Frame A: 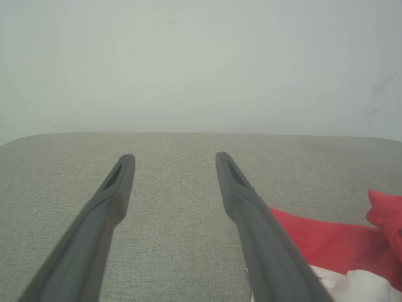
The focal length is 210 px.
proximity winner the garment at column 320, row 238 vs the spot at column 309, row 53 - the garment at column 320, row 238
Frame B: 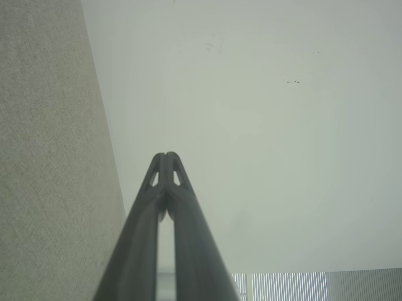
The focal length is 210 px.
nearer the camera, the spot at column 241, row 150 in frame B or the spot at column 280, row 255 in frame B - the spot at column 241, row 150 in frame B
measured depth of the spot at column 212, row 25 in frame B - 52.7 centimetres
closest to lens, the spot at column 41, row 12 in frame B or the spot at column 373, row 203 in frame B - the spot at column 41, row 12 in frame B
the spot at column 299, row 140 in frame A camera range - 53.3 centimetres
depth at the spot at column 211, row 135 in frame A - 52.3 centimetres
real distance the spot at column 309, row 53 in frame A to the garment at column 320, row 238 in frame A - 58.7 centimetres
